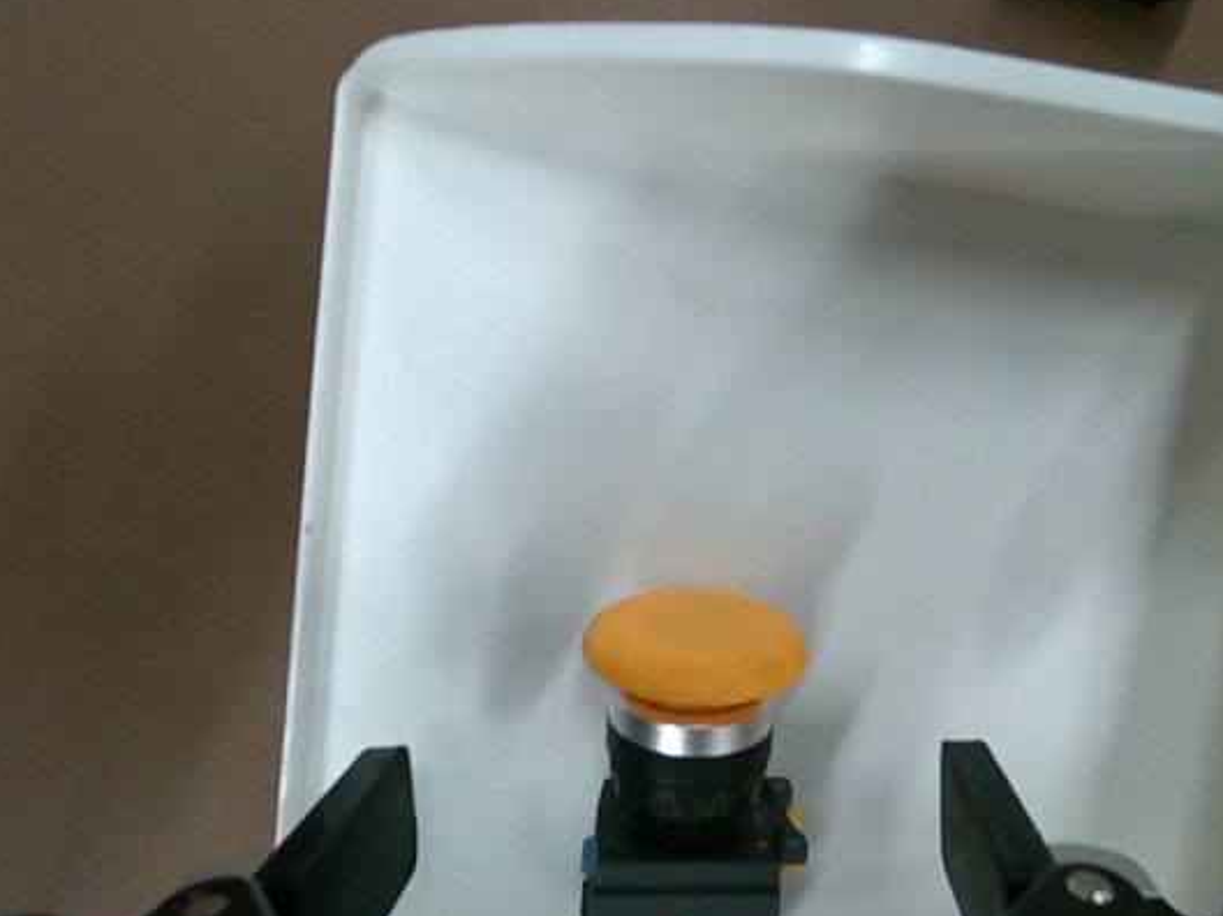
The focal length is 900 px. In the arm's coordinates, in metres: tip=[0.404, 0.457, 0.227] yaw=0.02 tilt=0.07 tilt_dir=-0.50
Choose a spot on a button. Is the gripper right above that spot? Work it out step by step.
Button: pixel (690, 741)
Spot straight below the gripper: (676, 757)
Error right in the image ≈ 0.003 m
Error up in the image ≈ 0.013 m
Image right, in the arm's axes = (cos(yaw), sin(yaw)) = (cos(0.02), sin(0.02)) = (1.000, 0.020)
Image up, in the arm's axes = (-sin(yaw), cos(yaw)) = (-0.020, 1.000)
Move = error right × image right + error up × image up = 0.003 × (1.000, 0.020) + 0.013 × (-0.020, 1.000) = (0.003, 0.013) m
Goal = tip + move = (0.404, 0.457) + (0.003, 0.013) = (0.407, 0.470) m
Distance to move = √(0.003² + 0.013²) = 0.013 m
Lined up (within 0.02 m)? 0.013 < 0.02, so yes
